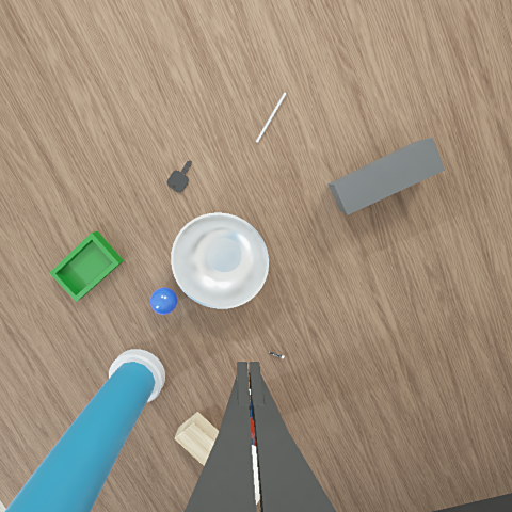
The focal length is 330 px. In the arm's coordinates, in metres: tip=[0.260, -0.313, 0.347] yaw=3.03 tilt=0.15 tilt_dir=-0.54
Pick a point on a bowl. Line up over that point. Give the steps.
Bowl: at (220, 260)
Spot straight below the gripper: (265, 255)
Gap right in the image ≈ -0.067 m
Gap up in the image ≈ -0.017 m
Image right, in the arm's axes = (cos(yaw), sin(yaw)) = (cos(3.03), sin(3.03)) = (-0.994, 0.111)
Image up, in the arm's axes = (-sin(yaw), cos(yaw)) = (-0.111, -0.994)
Move = gap right × image right + gap up × image up = -0.067 × (-0.994, 0.111) + (-0.017) × (-0.111, -0.994) = (0.068, 0.009) m
Goal = tip + move = (0.260, -0.313) + (0.068, 0.009) = (0.328, -0.304) m
Length of the move = √(0.068² + 0.009²) = 0.069 m
Lined up before moving (within 0.02 m)? 0.069 ≥ 0.02, so no
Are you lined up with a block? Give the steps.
Block: at (386, 176)
Spot straight below the gripper: (265, 255)
Gap right in the image ≈ 0.141 m
Gap up in the image ≈ 0.103 m
Image right, in the arm's axes = (cos(yaw), sin(yaw)) = (cos(3.03), sin(3.03)) = (-0.994, 0.111)
Image up, in the arm's axes = (-sin(yaw), cos(yaw)) = (-0.111, -0.994)
Move = gap right × image right + gap up × image up = 0.141 × (-0.994, 0.111) + 0.103 × (-0.111, -0.994) = (-0.152, -0.087) m
Goal = tip + move = (0.260, -0.313) + (-0.152, -0.087) = (0.108, -0.400) m
Length of the move = √((-0.152)² + (-0.087)²) = 0.175 m
Lined up (within 0.02 m)? 0.175 ≥ 0.02, so no
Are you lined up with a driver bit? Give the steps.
Driver bit: at (271, 117)
Spot straight below the gripper: (265, 255)
Gap right in the image ≈ 0.004 m
Gap up in the image ≈ 0.179 m
Image right, in the arm's axes = (cos(yaw), sin(yaw)) = (cos(3.03), sin(3.03)) = (-0.994, 0.111)
Image up, in the arm's axes = (-sin(yaw), cos(yaw)) = (-0.111, -0.994)
Move = gap right × image right + gap up × image up = 0.004 × (-0.994, 0.111) + 0.179 × (-0.111, -0.994) = (-0.024, -0.177) m
Goal = tip + move = (0.260, -0.313) + (-0.024, -0.177) = (0.236, -0.490) m
Length of the move = √((-0.024)² + (-0.177)²) = 0.179 m
Lined up (within 0.02 m)? 0.179 ≥ 0.02, so no
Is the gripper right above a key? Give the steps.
Key: at (179, 178)
Spot straight below the gripper: (265, 255)
Gap right in the image ≈ -0.123 m
Gap up in the image ≈ 0.101 m
Image right, in the arm's axes = (cos(yaw), sin(yaw)) = (cos(3.03), sin(3.03)) = (-0.994, 0.111)
Image up, in the arm's axes = (-sin(yaw), cos(yaw)) = (-0.111, -0.994)
Move = gap right × image right + gap up × image up = -0.123 × (-0.994, 0.111) + 0.101 × (-0.111, -0.994) = (0.111, -0.114) m
Goal = tip + move = (0.260, -0.313) + (0.111, -0.114) = (0.371, -0.427) m
Length of the move = √(0.111² + (-0.114)²) = 0.159 m
Lined up (within 0.02 m)? 0.159 ≥ 0.02, so no
